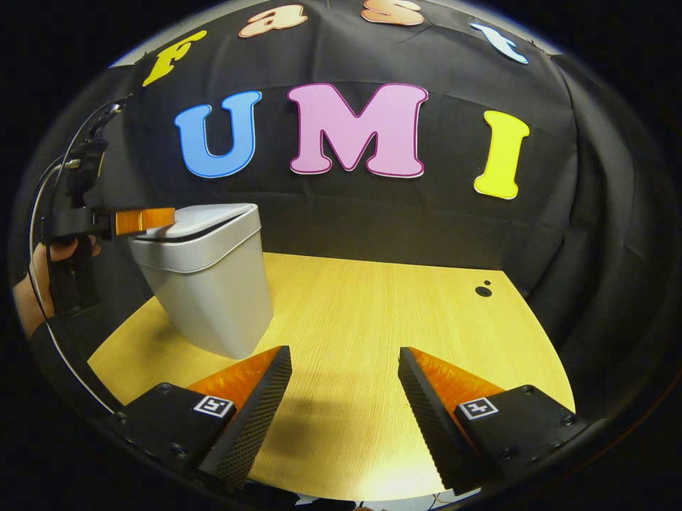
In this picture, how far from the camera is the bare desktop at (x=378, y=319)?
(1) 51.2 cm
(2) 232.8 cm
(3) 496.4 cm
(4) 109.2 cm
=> 1
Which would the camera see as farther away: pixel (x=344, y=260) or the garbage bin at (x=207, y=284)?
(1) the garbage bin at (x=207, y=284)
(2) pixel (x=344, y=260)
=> 2
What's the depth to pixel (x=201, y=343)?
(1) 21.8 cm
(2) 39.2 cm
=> 2
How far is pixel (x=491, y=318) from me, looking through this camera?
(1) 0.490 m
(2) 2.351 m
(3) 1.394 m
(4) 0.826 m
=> 1
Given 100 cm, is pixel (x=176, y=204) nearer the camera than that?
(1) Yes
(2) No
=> 1
